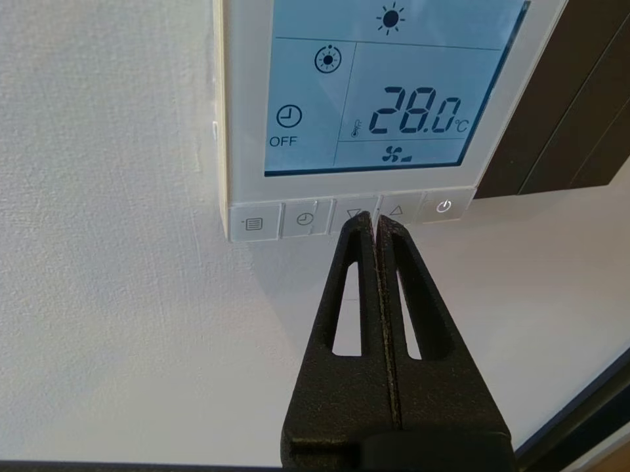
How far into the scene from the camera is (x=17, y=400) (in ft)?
0.597

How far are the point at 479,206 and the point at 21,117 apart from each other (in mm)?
162

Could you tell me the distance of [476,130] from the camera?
0.129m

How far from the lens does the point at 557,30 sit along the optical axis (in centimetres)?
11.6

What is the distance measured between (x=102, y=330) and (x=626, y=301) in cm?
36.1

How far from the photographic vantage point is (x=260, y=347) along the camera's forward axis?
209 millimetres

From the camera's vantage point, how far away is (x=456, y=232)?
0.191m

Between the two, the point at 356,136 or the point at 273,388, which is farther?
the point at 273,388

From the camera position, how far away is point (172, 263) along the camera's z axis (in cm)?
15.6

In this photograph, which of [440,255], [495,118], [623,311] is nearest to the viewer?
[495,118]

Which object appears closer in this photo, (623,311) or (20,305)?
(20,305)

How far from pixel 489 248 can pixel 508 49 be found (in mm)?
117

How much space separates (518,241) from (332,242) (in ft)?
0.343

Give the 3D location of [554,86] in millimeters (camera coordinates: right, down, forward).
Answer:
(77, -48, 132)

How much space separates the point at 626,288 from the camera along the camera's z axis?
11.81 inches

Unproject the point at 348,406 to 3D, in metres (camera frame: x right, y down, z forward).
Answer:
(0.006, 0.031, 0.077)

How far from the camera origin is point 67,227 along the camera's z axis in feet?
0.439
